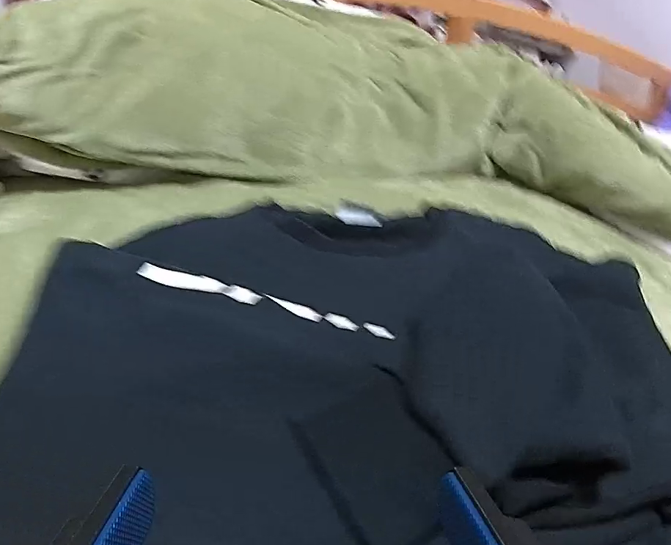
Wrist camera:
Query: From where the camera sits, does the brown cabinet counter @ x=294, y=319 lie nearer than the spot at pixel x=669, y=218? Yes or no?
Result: not visible
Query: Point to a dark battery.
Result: can't see any dark battery
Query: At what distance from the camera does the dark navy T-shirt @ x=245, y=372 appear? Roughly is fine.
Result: 0.24 m
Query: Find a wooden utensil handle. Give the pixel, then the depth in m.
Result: no wooden utensil handle in view
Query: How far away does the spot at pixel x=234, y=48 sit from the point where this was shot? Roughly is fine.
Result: 0.51 m
